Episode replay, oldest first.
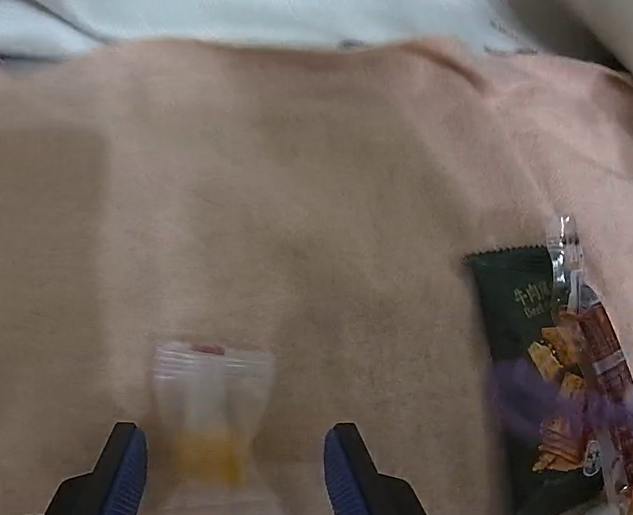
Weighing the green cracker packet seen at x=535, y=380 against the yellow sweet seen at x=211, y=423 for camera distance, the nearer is the yellow sweet.
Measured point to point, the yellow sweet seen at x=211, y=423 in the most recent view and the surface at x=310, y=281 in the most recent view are 5.3 centimeters apart.
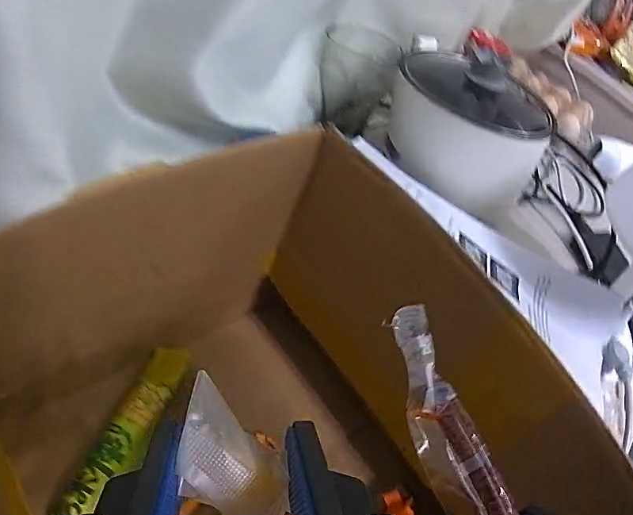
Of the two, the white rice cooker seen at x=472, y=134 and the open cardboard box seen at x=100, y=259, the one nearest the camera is the open cardboard box.
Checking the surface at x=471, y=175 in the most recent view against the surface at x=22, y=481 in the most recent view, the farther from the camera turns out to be the surface at x=471, y=175 in the most recent view.
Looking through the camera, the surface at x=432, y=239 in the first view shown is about 16.9 centimeters away.
